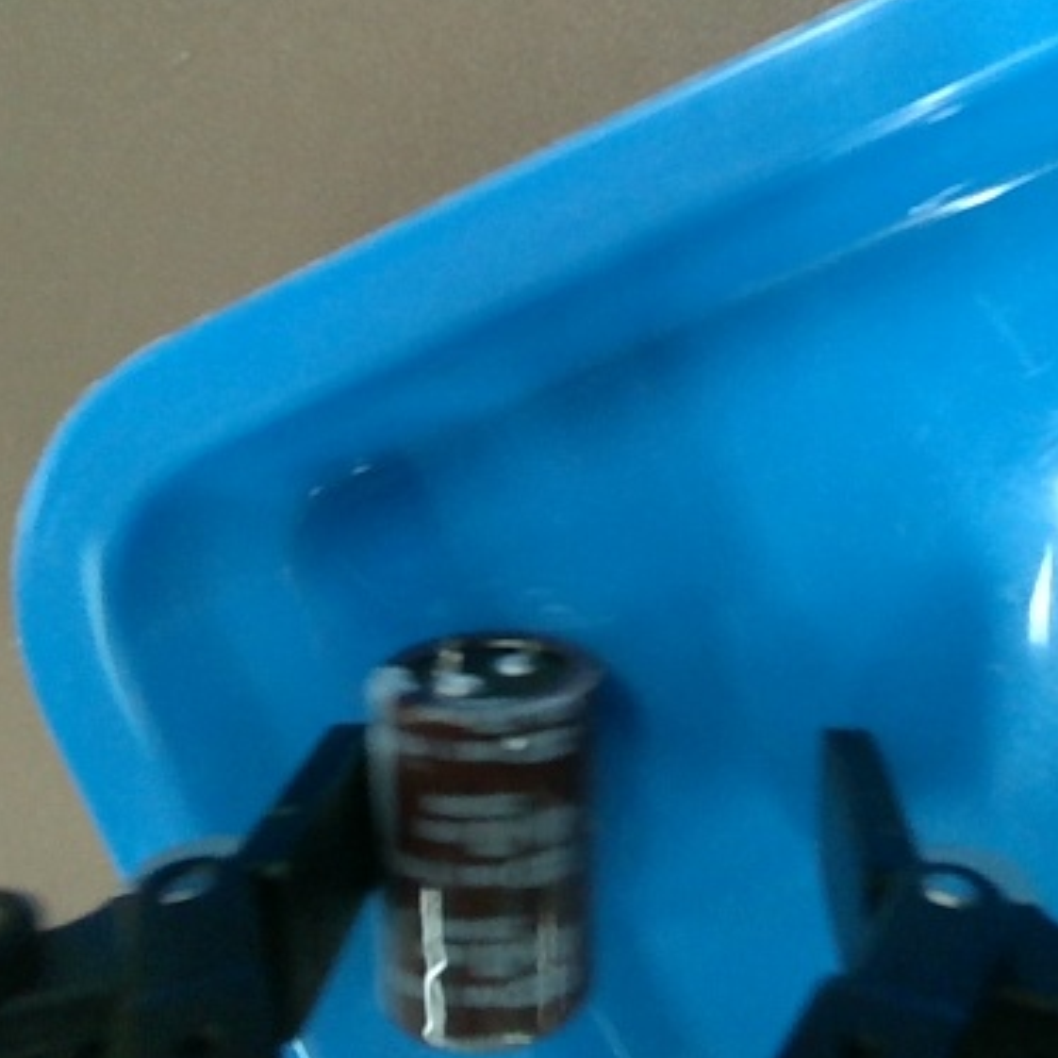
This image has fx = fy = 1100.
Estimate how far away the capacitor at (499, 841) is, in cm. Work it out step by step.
True size ~ 2.5 cm
Endpoints: (383, 841), (586, 841)
Size in pixels = 586 - 383 = 203 px
Distance from the camera = focal length * true size / size in pixels = 1100 * 2.5 / 203 = 13.5 cm
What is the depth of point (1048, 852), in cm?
15.1
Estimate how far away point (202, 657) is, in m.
0.14
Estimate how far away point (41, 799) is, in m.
0.18
